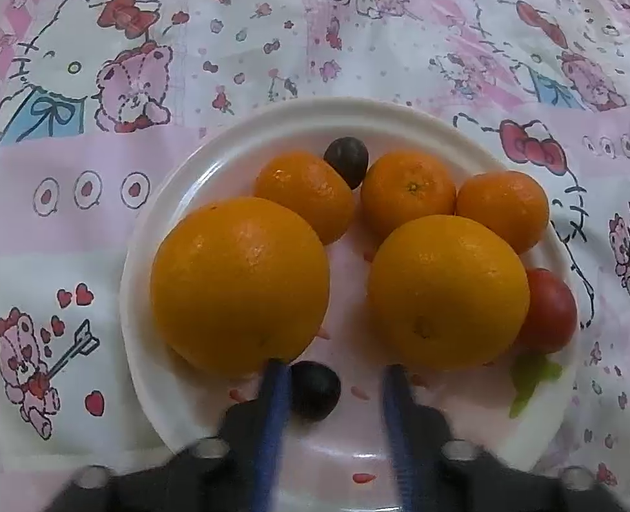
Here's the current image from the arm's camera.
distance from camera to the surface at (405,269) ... 134mm.
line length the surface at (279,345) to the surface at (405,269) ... 50mm.
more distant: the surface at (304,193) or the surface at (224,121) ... The surface at (224,121).
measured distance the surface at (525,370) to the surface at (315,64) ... 193mm.
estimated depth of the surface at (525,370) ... 156mm.
